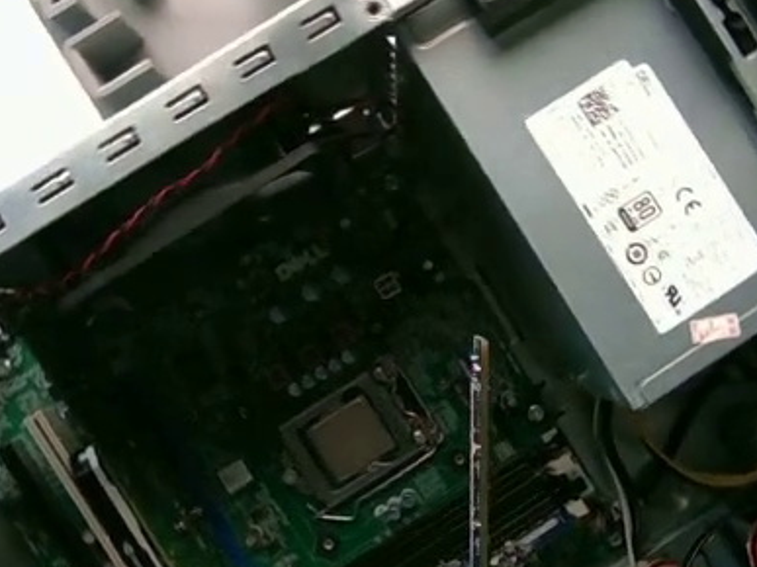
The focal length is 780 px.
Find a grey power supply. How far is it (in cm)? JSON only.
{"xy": [669, 206], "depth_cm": 23.8}
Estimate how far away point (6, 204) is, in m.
0.213
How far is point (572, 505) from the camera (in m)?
0.361
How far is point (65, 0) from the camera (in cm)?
35.5
